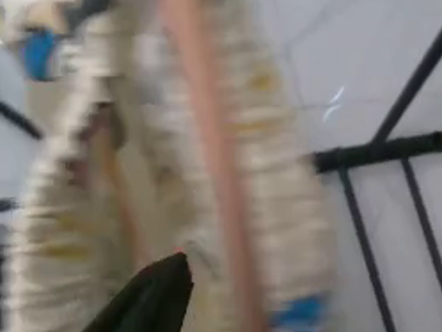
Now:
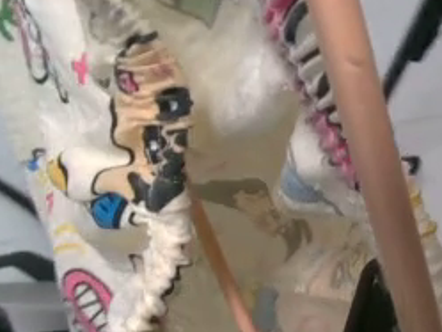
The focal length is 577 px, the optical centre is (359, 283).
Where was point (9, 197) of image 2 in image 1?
[30, 135]
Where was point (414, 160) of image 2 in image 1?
out of view
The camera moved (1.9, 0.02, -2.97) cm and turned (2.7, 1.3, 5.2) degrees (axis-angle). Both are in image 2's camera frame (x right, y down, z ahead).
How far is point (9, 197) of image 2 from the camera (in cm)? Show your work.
In image 1: (30, 135)
Lens distortion: small
Without the rotation = (30, 135) rotated by (-2.7, -1.3, -5.2) degrees = (5, 193)
Parallax in x = 5 − 9 = -4 px, too small to triangulate
Depth ≈ 109.8 cm
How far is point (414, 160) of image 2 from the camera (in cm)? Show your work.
In image 1: out of view, so can't triangulate
Depth ≈ 131.2 cm
